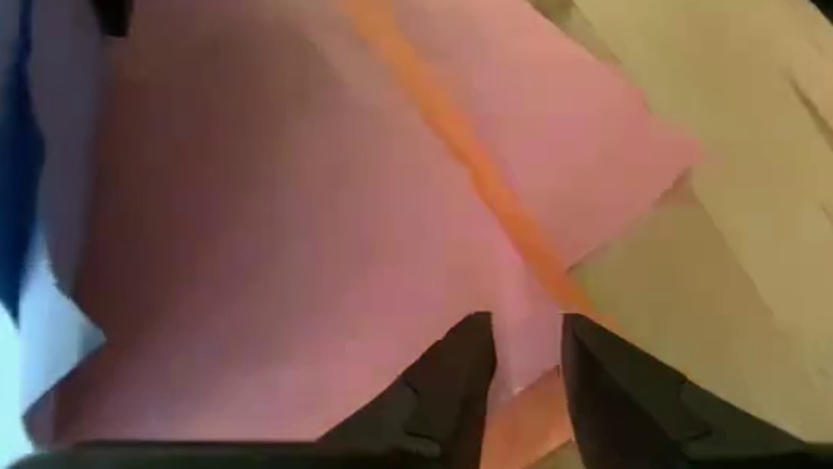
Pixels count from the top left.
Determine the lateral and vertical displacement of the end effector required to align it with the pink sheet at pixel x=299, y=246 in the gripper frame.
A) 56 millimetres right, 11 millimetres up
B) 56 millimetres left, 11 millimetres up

B)

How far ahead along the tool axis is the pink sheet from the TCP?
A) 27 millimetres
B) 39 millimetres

A)

